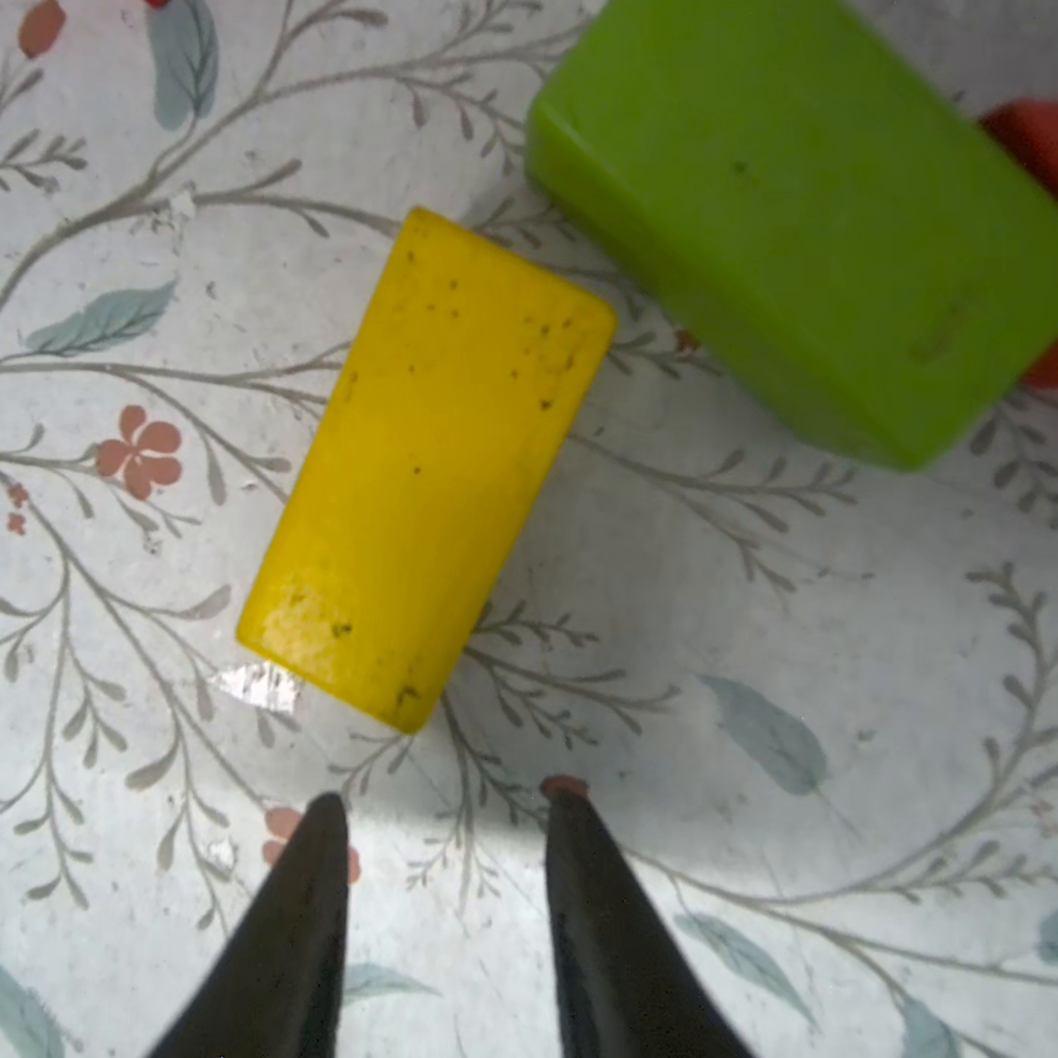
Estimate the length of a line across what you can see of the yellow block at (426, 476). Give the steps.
Actual size: about 2.8 cm
Opposite edges: (321, 426), (523, 523)
Apparent size = sqrt((523 - 321)^2 + (523 - 426)^2) = 224 px
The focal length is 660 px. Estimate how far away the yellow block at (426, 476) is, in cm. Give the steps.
Depth = focal length * actual size / apparent size = 660 * 2.8 / 224 = 8.2 cm
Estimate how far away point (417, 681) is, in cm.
8.7
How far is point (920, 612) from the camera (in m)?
0.106
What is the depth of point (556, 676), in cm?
11.3
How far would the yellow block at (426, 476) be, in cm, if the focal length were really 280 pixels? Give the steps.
Depth = focal length * actual size / apparent size = 280 * 2.8 / 224 = 3.5 cm
